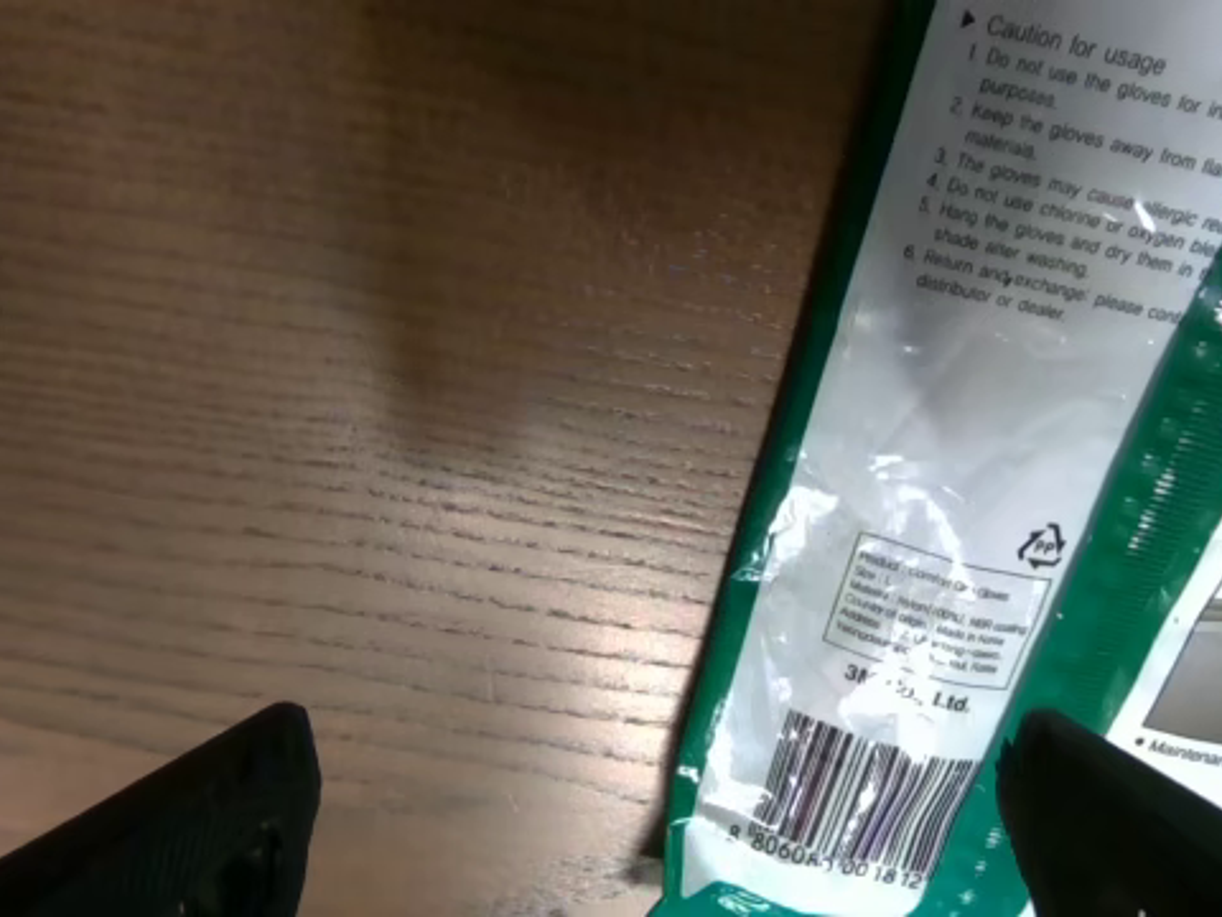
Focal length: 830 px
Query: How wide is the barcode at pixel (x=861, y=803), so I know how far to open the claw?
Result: Approximately 3.6cm.
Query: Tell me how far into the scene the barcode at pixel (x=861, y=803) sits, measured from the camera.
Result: Approximately 15.8cm.
